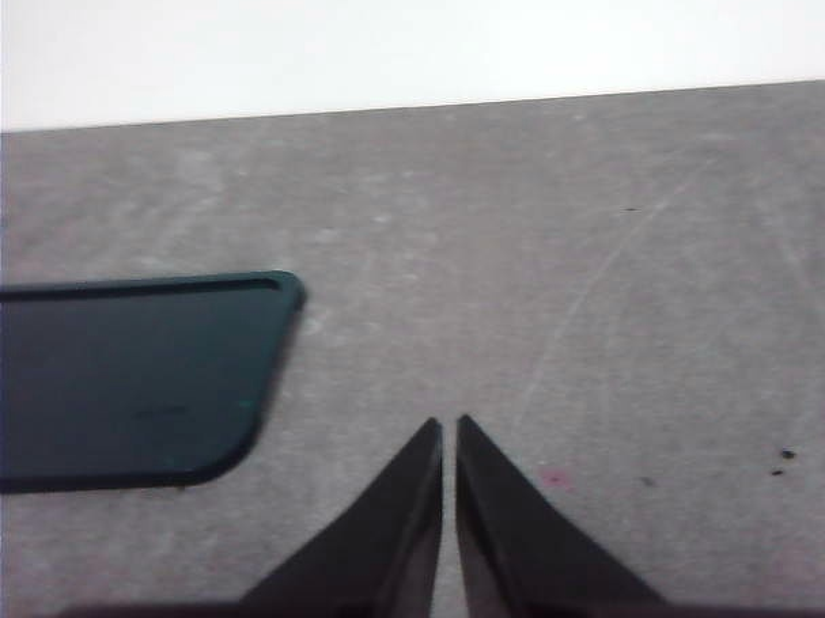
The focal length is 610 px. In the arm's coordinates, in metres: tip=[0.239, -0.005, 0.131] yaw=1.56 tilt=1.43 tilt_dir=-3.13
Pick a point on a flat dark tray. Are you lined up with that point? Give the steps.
Flat dark tray: at (129, 378)
Going straight down, the gripper lands: below the picture
Error right in the picture ≈ -0.180 m
Error up in the picture ≈ 0.165 m
Picture right, in the arm's axes = (cos(yaw), sin(yaw)) = (cos(1.56), sin(1.56)) = (0.011, 1.000)
Picture up, in the arm's axes = (-sin(yaw), cos(yaw)) = (-1.000, 0.011)
Move = error right × picture right + error up × picture up = -0.180 × (0.011, 1.000) + 0.165 × (-1.000, 0.011) = (-0.167, -0.178) m
Goal = tip + move = (0.239, -0.005) + (-0.167, -0.178) = (0.072, -0.183) m
Length of the move = √((-0.167)² + (-0.178)²) = 0.244 m
Lined up (within 0.02 m)? 0.244 ≥ 0.02, so no
